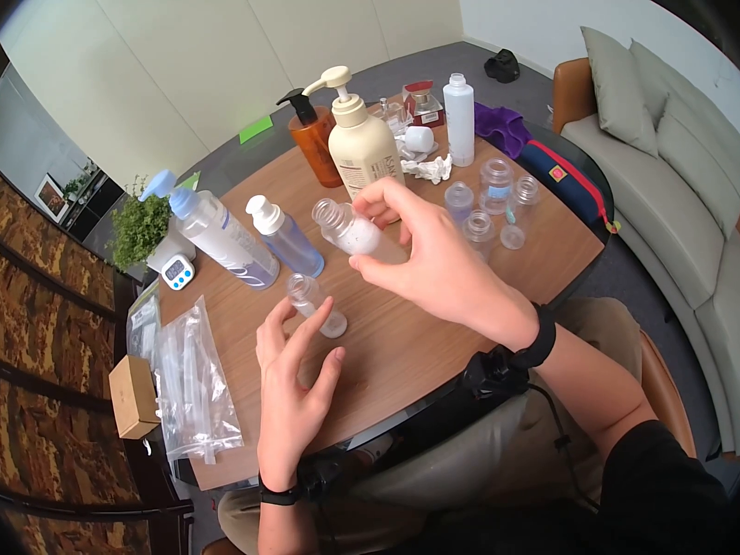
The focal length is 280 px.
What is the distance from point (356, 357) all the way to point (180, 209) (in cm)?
28.6

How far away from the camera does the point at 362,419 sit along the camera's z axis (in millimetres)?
315

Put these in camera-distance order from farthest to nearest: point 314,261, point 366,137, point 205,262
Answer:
point 205,262 → point 314,261 → point 366,137

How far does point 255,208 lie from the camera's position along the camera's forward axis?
29.3 centimetres

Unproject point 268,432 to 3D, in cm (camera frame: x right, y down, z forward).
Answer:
(-10.4, 16.1, 24.9)

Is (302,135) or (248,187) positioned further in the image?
(248,187)

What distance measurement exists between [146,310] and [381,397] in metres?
0.596

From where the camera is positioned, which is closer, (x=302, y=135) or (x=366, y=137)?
(x=366, y=137)

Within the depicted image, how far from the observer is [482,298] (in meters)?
0.207

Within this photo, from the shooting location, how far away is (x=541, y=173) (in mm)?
402

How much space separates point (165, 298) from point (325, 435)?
467mm

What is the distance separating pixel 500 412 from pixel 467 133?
1.784ft

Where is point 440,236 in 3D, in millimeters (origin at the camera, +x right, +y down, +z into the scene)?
(54, -31, 211)

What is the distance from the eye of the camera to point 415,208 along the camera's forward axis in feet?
0.712

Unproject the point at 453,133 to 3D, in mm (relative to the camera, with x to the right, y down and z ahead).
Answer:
(135, -230, 399)

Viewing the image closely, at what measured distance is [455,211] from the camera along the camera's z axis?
0.329 m

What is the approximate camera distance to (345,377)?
34.2 cm

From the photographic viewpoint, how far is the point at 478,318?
0.688 feet

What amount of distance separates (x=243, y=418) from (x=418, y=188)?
0.446 metres

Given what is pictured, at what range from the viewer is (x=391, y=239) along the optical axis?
29.9 centimetres

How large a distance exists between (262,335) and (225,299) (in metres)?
0.218

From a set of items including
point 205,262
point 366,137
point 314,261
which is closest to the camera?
point 366,137
